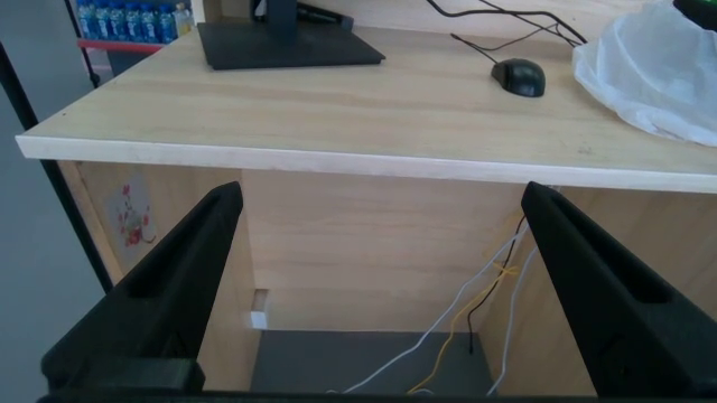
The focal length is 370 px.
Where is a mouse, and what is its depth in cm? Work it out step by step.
Position in the image: (519, 74)
Opposite edges: (491, 72), (544, 81)
Span in pixels = sqrt((544 - 491)^2 + (81 - 72)^2) = 54 px
Actual span: about 6.3 cm
Depth = focal length * actual span / span in pixels = 370 * 6.3 / 54 = 43.2 cm
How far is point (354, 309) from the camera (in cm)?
111.2
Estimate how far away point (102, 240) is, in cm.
41.5
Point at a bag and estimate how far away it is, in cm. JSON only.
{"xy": [645, 68], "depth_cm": 36.4}
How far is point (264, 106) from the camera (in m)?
0.350
